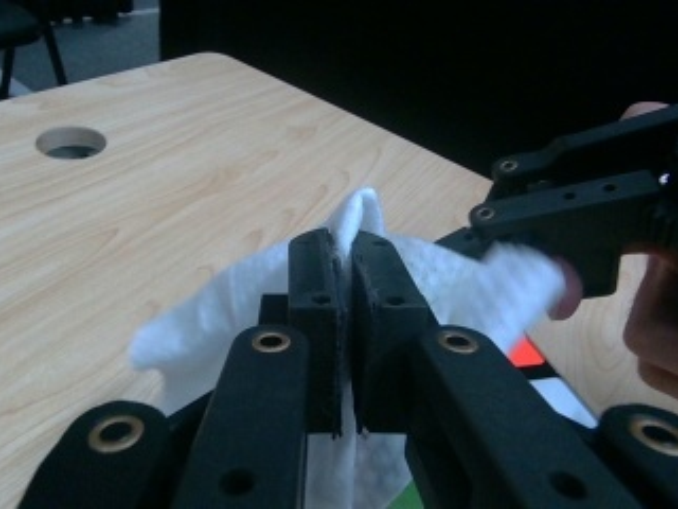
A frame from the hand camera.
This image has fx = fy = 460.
camera to the spot at (68, 244) distance pls
Report lengths in inches. Roughly is fine. Spell it out. -> Ten inches.
Using depth, how far is the spot at (68, 244) from the spot at (221, 128) (inches)? Roughly is fine. Spell it out. -> Seven inches.
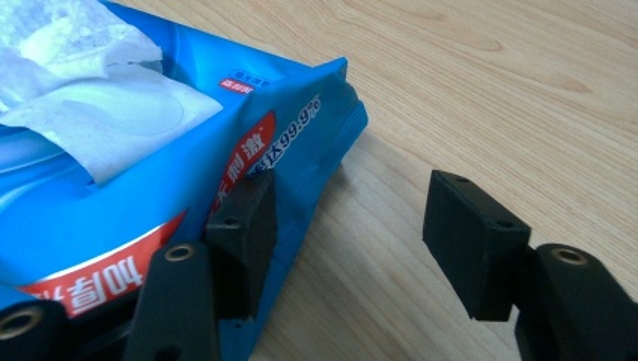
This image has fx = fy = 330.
camera to the spot at (587, 193) distance pls
Report lengths in inches. Roughly is fine. Spell it out. -> Six inches.
Using depth, how far is the spot at (468, 125) from the spot at (309, 48) (inches)? Roughly is fine. Spell it out. -> Four inches.
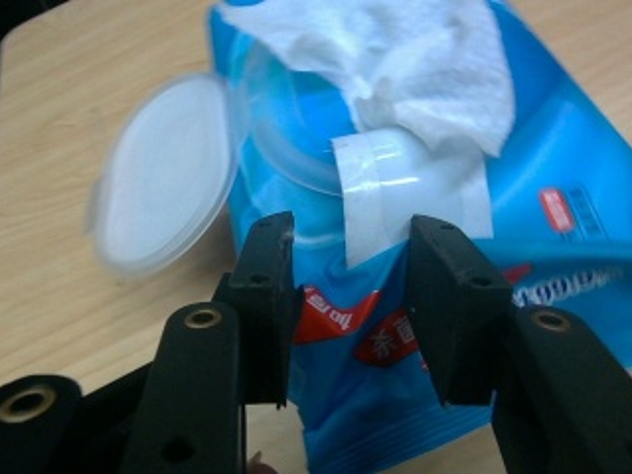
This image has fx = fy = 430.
camera to the spot at (4, 397) distance pls
Report lengths in inches. Roughly is fine. Spell it out. -> Two inches.
Using depth, how far is the spot at (83, 36) from the spot at (372, 186) (inches)? Roughly is fine. Spell it out. -> Fourteen inches.
